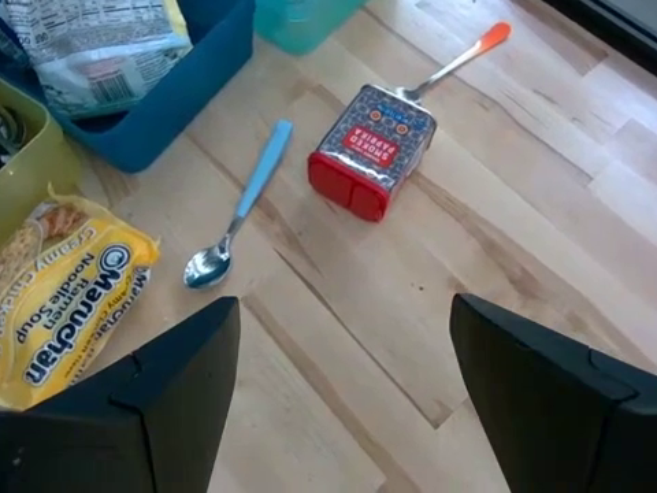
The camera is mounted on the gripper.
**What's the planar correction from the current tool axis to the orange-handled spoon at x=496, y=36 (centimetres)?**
Right by 16.0 cm; up by 9.1 cm

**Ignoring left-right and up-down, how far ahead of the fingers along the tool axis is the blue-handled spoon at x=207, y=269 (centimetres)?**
About 19.7 cm

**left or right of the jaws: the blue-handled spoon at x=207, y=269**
Left

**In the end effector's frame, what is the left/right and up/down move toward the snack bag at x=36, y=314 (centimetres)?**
Left by 18.6 cm; down by 8.6 cm

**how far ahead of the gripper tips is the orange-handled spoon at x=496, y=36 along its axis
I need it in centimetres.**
About 35.9 cm

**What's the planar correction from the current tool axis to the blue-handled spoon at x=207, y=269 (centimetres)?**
Left by 8.6 cm; down by 7.5 cm

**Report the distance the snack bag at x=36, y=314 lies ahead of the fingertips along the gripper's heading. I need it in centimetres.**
About 15.1 cm

